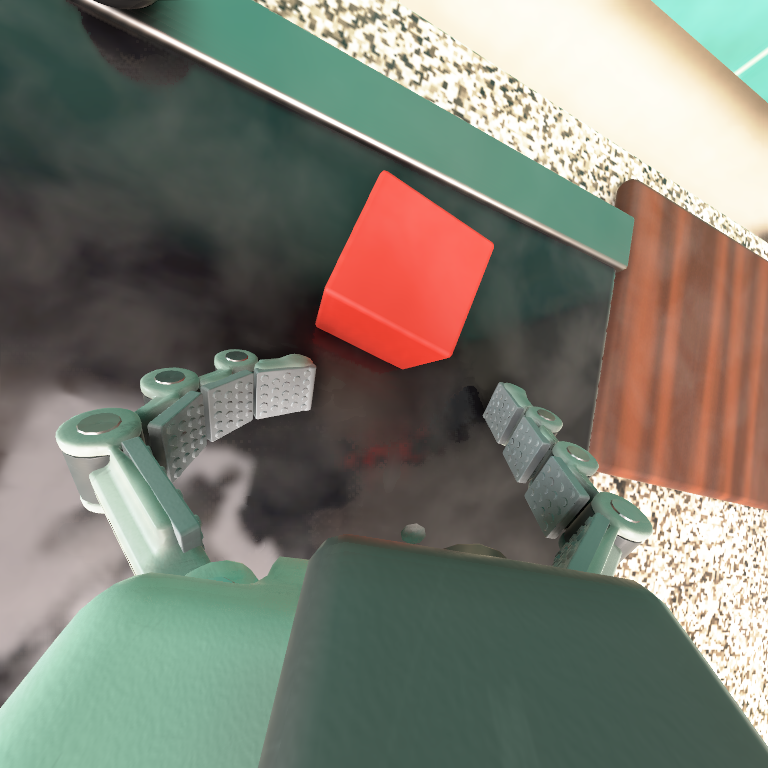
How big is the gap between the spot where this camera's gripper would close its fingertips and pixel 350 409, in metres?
0.025

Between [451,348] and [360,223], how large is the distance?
2.06 inches

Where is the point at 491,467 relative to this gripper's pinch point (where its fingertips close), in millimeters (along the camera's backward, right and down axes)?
(-16, 59, 50)

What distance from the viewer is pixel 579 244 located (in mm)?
187

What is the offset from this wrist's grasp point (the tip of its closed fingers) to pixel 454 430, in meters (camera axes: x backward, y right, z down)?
(-0.010, 0.037, 0.028)

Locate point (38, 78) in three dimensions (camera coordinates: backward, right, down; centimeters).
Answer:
(-11.4, -13.5, -11.9)

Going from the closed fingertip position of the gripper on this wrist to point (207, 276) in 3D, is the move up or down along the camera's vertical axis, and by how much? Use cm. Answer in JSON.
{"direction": "up", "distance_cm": 4.4}

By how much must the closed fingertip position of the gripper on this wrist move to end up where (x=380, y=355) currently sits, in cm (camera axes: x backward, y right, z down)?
(0.8, -0.4, -1.1)

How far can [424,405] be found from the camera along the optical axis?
0.155m

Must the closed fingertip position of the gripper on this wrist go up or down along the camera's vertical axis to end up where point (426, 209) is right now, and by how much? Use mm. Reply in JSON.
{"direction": "up", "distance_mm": 59}

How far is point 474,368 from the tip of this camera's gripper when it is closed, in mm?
52

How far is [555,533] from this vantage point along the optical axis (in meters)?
0.098

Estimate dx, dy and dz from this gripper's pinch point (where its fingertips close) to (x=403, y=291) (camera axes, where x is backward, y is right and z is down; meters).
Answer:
(0.049, 0.005, -0.029)

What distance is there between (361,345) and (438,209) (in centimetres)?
6.3

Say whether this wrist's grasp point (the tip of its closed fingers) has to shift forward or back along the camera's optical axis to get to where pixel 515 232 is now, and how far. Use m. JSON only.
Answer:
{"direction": "forward", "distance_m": 0.028}

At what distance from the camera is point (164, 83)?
0.414ft

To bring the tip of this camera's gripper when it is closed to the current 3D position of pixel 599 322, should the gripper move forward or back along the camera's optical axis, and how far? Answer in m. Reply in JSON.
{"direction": "forward", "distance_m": 0.044}

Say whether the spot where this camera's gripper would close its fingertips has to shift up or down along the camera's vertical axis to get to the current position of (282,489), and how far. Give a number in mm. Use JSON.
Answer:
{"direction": "down", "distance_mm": 51}

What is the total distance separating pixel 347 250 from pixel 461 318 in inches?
1.82

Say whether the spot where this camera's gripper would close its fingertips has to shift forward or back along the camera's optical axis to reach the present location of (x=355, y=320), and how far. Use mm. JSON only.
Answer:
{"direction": "back", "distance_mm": 43}
